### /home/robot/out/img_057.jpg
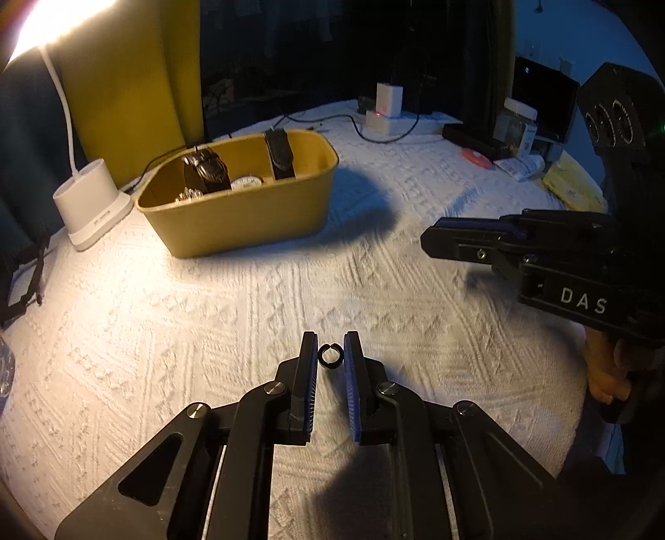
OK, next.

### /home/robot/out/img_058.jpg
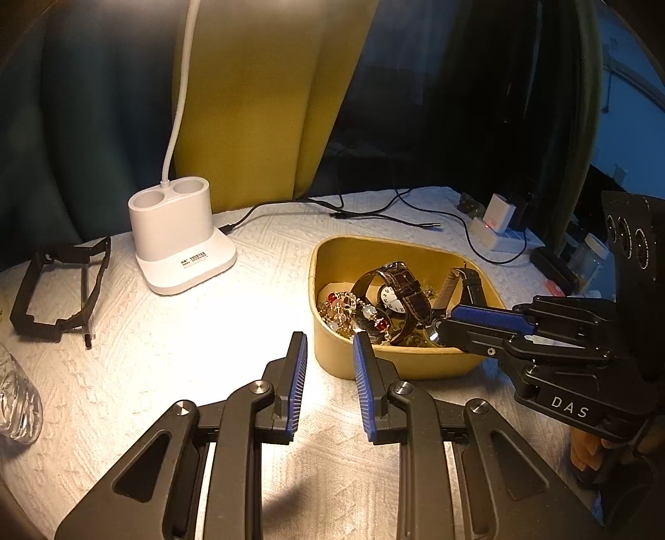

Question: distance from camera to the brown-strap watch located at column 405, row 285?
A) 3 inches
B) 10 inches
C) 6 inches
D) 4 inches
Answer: C)

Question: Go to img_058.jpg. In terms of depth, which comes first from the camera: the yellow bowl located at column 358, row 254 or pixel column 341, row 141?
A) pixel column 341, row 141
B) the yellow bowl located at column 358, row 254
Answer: B)

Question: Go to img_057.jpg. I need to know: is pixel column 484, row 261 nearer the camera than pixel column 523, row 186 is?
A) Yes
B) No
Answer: A)

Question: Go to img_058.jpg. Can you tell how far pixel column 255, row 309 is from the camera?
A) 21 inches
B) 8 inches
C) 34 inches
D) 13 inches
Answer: B)

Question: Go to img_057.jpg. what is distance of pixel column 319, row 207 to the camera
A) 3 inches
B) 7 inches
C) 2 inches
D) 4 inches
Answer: B)

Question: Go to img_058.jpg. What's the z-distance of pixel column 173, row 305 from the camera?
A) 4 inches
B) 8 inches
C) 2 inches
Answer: B)

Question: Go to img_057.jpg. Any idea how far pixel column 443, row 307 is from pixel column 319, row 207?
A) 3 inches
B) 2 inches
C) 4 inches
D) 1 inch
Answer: C)

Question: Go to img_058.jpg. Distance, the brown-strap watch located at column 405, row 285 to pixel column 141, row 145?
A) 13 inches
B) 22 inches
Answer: A)

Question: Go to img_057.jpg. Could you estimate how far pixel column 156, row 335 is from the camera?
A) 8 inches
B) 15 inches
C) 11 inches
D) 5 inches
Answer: D)

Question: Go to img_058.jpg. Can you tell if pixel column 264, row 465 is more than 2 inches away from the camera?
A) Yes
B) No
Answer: A)

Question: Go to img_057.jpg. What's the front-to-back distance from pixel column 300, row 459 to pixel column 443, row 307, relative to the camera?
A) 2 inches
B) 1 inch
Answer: A)

